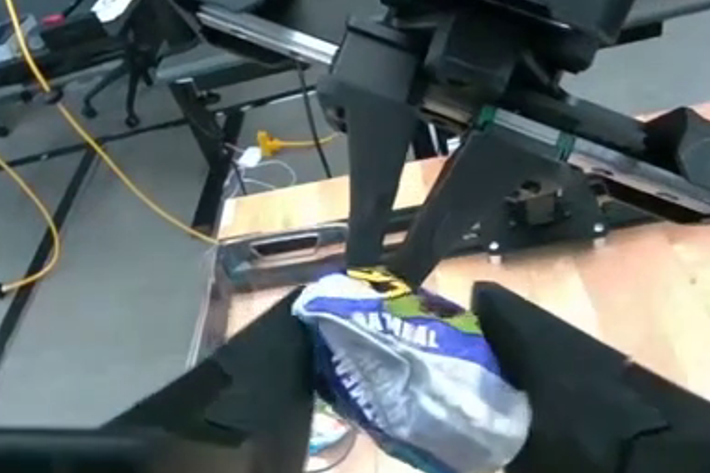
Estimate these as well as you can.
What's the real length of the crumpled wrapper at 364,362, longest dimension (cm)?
3.7

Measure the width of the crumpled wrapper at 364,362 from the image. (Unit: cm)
2.5

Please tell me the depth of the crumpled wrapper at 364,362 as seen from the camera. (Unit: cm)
8.8

